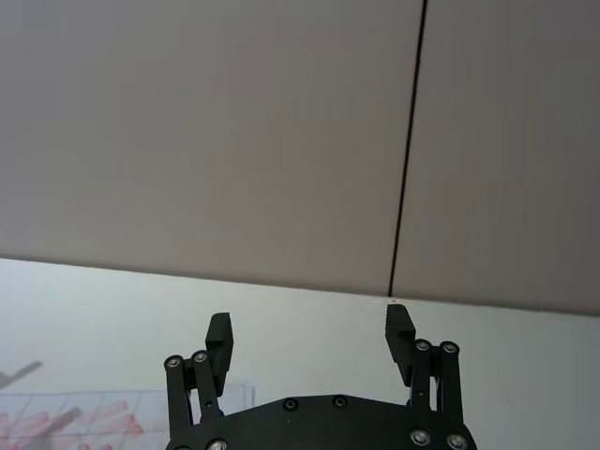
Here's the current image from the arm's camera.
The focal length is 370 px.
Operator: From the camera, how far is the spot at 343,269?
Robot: Approx. 45.1 cm.
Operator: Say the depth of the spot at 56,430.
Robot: Approx. 30.9 cm.
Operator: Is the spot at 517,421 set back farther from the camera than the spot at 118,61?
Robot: No.
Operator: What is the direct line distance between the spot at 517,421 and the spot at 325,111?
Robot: Approx. 32.6 cm.
